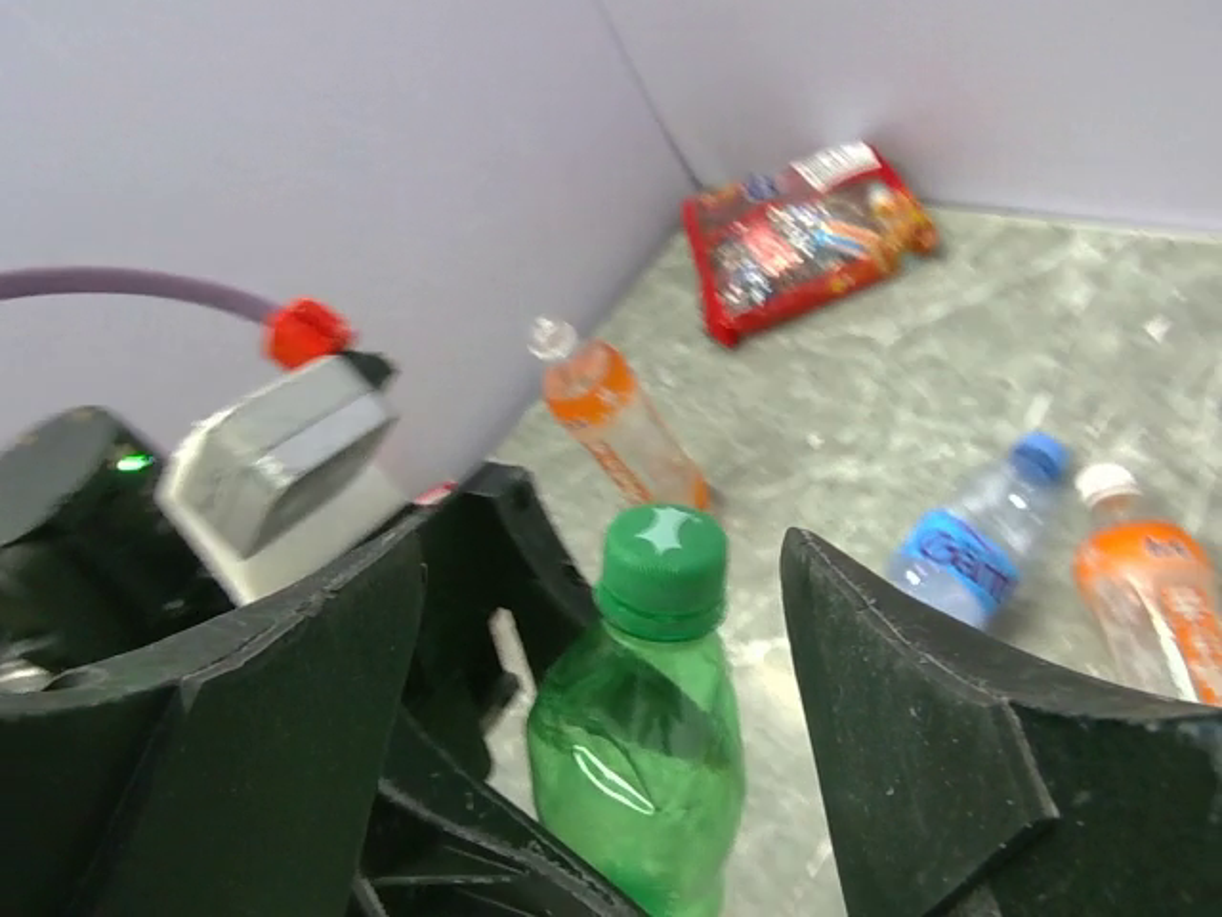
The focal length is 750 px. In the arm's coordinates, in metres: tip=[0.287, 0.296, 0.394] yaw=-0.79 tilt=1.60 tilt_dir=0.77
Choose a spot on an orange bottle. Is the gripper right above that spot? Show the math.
Orange bottle: pixel (596, 400)
Going straight down, the gripper lands at: (668, 617)
Error right in the image: about -0.127 m
Error up in the image: about 0.281 m
Image right, in the arm's axes = (cos(yaw), sin(yaw)) = (cos(-0.79), sin(-0.79)) = (0.704, -0.710)
Image up, in the arm's axes = (-sin(yaw), cos(yaw)) = (0.710, 0.704)
Move = error right * image right + error up * image up = -0.127 * (0.704, -0.710) + 0.281 * (0.710, 0.704) = (0.110, 0.288) m
New position = tip + move = (0.287, 0.296) + (0.110, 0.288) = (0.397, 0.584) m
Distance to move = sqrt(0.110^2 + 0.288^2) = 0.308 m
Lined up (within 0.02 m)? 0.308 >= 0.02, so no
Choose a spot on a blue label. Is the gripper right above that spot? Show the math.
Blue label: pixel (944, 539)
Going straight down, the gripper lands at: (668, 617)
Error right in the image: about 0.054 m
Error up in the image: about 0.173 m
Image right, in the arm's axes = (cos(yaw), sin(yaw)) = (cos(-0.79), sin(-0.79)) = (0.704, -0.710)
Image up, in the arm's axes = (-sin(yaw), cos(yaw)) = (0.710, 0.704)
Move = error right * image right + error up * image up = 0.054 * (0.704, -0.710) + 0.173 * (0.710, 0.704) = (0.161, 0.083) m
New position = tip + move = (0.287, 0.296) + (0.161, 0.083) = (0.448, 0.379) m
Distance to move = sqrt(0.161^2 + 0.083^2) = 0.181 m
Lined up (within 0.02 m)? 0.181 >= 0.02, so no
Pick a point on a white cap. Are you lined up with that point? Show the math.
White cap: pixel (1104, 478)
Going straight down, the gripper lands at: (668, 617)
Error right in the image: about 0.150 m
Error up in the image: about 0.203 m
Image right, in the arm's axes = (cos(yaw), sin(yaw)) = (cos(-0.79), sin(-0.79)) = (0.704, -0.710)
Image up, in the arm's axes = (-sin(yaw), cos(yaw)) = (0.710, 0.704)
Move = error right * image right + error up * image up = 0.150 * (0.704, -0.710) + 0.203 * (0.710, 0.704) = (0.250, 0.036) m
New position = tip + move = (0.287, 0.296) + (0.250, 0.036) = (0.537, 0.332) m
Distance to move = sqrt(0.250^2 + 0.036^2) = 0.253 m
Lined up (within 0.02 m)? 0.253 >= 0.02, so no
